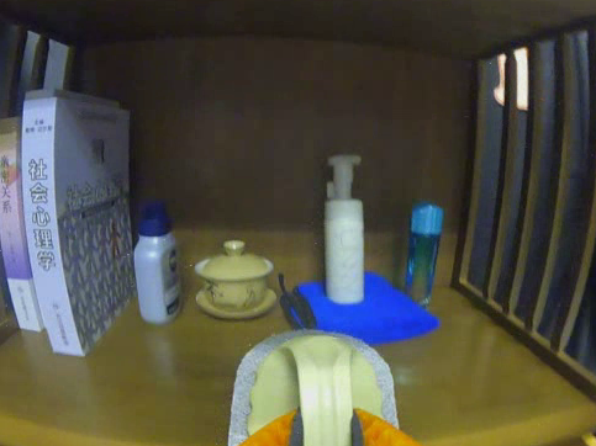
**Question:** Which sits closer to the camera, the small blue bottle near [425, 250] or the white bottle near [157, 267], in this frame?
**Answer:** white bottle

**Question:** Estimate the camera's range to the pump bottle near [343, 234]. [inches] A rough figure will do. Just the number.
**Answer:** 17

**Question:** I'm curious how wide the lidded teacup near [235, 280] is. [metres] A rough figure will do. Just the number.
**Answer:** 0.08

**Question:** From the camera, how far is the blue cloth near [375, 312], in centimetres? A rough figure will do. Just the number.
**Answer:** 40

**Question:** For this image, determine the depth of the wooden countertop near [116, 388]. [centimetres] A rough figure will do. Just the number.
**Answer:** 27

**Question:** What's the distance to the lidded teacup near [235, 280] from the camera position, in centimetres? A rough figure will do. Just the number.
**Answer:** 38

